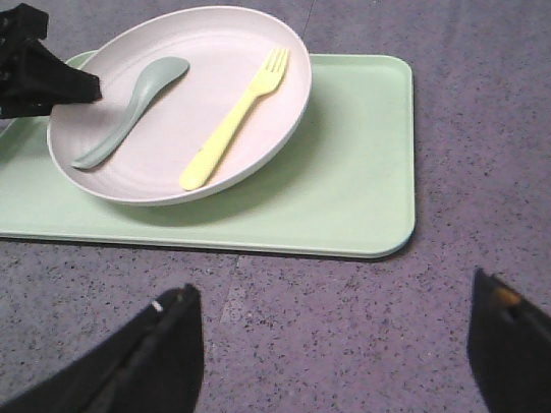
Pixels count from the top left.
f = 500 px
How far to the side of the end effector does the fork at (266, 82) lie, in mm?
60 mm left.

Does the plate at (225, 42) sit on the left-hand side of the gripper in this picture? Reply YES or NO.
YES.

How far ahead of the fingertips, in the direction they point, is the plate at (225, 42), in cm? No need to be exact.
About 43 cm.

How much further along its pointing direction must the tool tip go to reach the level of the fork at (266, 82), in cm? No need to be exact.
About 39 cm.

